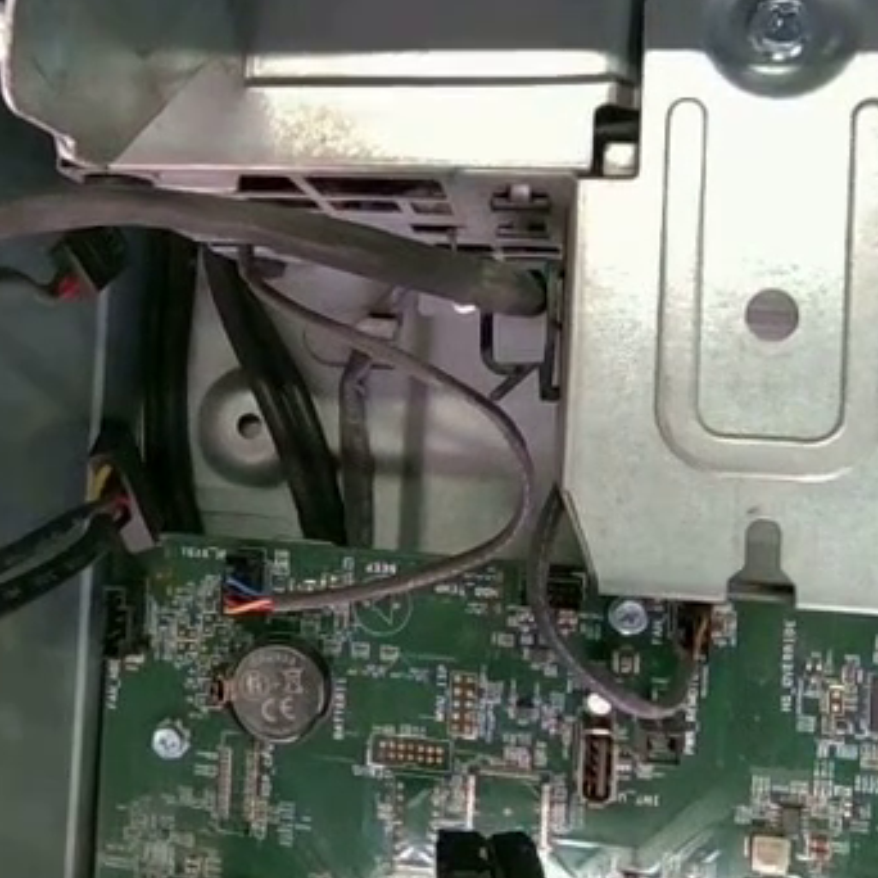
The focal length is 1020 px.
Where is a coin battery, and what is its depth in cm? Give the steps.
Pixel: (275, 691)
Opposite edges: (229, 693), (329, 693)
Apparent size = 329 - 229 = 100 px
True size ≈ 2.1 cm
Distance = focal length · true size / apparent size = 1020 · 2.1 / 100 = 21.4 cm
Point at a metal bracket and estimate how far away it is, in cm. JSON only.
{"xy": [789, 260], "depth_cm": 12.3}
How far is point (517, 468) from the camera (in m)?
0.21
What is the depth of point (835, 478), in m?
0.12
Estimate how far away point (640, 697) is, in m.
0.20
